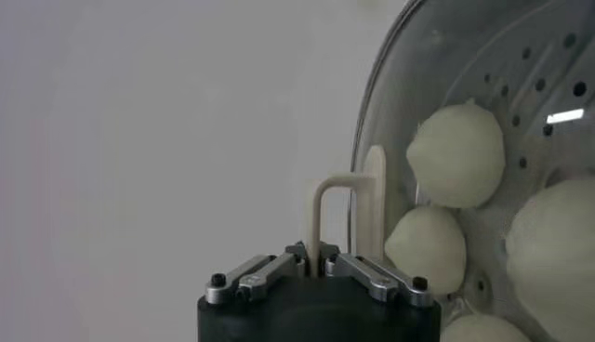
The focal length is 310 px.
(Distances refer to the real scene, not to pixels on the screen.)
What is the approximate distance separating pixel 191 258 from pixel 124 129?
23.7 cm

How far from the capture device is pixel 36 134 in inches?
18.88

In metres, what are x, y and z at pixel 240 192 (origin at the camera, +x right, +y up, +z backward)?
(-0.099, -0.035, -0.518)

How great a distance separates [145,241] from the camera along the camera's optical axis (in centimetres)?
49.8

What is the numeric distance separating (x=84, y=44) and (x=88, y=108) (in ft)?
0.339

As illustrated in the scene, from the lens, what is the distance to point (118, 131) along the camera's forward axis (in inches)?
19.37

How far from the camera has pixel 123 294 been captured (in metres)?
0.491

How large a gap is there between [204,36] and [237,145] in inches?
7.33

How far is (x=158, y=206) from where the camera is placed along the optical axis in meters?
0.502

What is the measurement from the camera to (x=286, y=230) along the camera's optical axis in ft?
1.711

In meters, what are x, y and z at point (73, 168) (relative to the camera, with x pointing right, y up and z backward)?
(-0.360, 0.006, -0.484)

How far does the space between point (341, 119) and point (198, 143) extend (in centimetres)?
24.2

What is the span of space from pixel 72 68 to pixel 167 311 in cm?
42.2

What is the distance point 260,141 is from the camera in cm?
51.5

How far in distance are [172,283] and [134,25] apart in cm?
42.8

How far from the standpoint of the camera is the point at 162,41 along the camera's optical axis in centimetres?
49.8

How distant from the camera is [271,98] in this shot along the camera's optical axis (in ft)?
1.664

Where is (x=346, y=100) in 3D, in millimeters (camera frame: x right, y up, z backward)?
(80, 121, -516)
